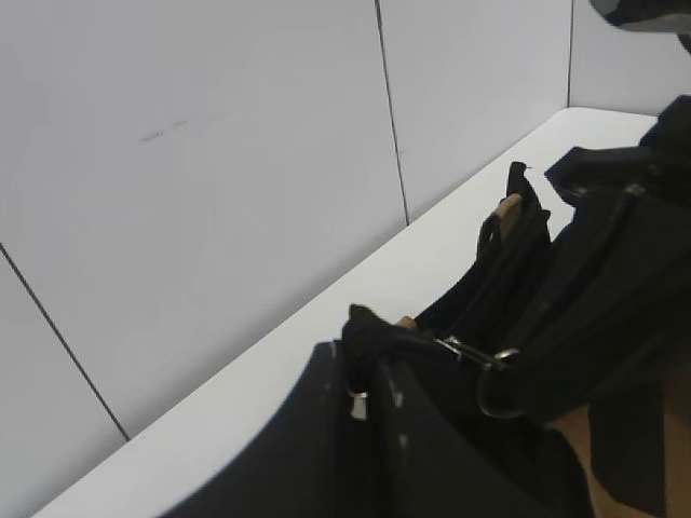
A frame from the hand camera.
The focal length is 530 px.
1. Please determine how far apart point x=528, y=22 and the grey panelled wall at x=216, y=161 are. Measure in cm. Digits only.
49.0
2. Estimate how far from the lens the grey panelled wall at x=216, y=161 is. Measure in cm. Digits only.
43.6
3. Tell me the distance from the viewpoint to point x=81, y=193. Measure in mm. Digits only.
369
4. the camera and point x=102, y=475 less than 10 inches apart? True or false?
False.
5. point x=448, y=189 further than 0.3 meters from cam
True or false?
True.
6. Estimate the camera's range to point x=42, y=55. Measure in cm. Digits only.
33.0
